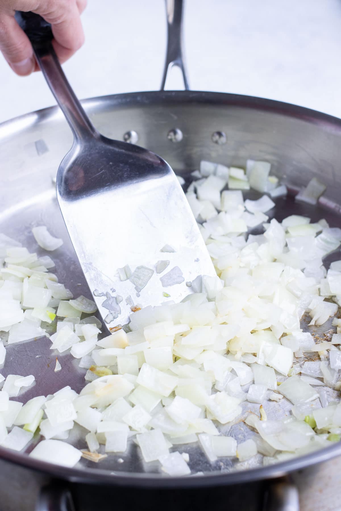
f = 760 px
Can you estimate how wide the metal spatula actually is in inches? Tell me briefly.

2.8 in, roughly.

How long is the chopped onion piece @ (56, 452), as best you can tell in inches? Tell me briefly.

Maybe 0.9 in.

how far away is the chopped onion piece @ (56, 452) from the metal spatula @ (120, 207)
Report lengths in inches. Tell me briefly.

The distance is about 6.1 in.

